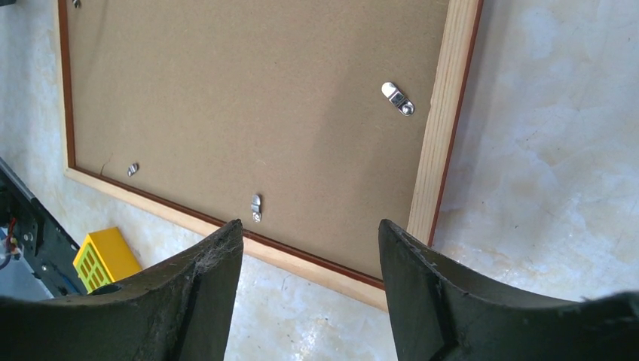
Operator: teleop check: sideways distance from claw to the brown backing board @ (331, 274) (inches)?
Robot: right 0.5 in
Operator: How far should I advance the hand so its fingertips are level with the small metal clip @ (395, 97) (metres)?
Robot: 0.087 m
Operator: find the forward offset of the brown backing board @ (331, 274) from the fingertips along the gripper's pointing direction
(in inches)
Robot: 0.6 in
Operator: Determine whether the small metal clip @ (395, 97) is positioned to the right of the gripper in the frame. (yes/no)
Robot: yes
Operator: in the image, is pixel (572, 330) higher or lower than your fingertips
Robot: lower
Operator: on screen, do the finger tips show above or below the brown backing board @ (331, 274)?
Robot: above
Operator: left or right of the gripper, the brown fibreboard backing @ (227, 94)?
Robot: left
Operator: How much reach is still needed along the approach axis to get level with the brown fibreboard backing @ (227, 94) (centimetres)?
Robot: 14.4 cm
